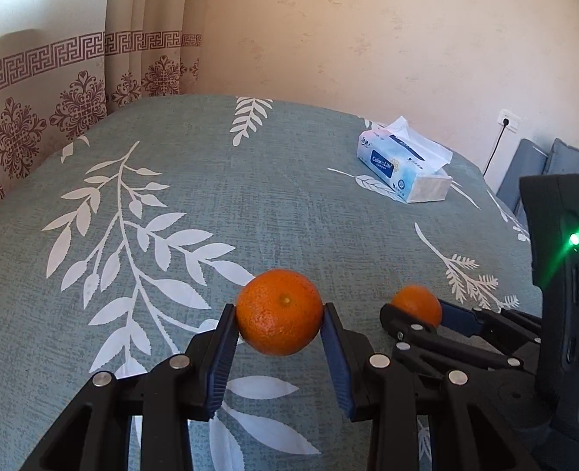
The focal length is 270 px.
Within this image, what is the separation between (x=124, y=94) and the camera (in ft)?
1.389

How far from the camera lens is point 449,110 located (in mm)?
992

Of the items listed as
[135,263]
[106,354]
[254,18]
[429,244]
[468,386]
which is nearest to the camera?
[468,386]

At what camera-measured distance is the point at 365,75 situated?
920 millimetres

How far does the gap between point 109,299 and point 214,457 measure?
12.4cm

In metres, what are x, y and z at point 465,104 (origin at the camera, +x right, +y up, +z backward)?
(0.845, 0.628, -0.961)

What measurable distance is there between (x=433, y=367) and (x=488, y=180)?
5.300ft

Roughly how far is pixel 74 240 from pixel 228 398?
17.9 centimetres

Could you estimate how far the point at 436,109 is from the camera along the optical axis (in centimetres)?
99.5

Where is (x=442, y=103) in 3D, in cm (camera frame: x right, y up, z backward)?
(70.2, 60.3, -97.3)

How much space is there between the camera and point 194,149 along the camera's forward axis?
32.0 centimetres

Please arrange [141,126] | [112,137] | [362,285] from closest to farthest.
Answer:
[362,285] < [112,137] < [141,126]

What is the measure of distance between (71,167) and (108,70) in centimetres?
27.9

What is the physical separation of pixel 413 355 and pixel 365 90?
43.68 inches

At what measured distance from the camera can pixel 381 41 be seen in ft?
2.689

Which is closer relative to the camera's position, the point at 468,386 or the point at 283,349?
the point at 468,386

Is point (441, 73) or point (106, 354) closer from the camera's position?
point (106, 354)

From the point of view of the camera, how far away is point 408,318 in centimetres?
15.2

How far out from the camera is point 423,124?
104.4cm

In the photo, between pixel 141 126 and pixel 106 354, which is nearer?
pixel 106 354

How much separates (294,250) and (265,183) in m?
0.097

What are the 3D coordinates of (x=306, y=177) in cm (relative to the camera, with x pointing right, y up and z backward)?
(2.0, 6.9, -31.1)

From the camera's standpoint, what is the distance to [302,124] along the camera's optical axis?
1.361 feet
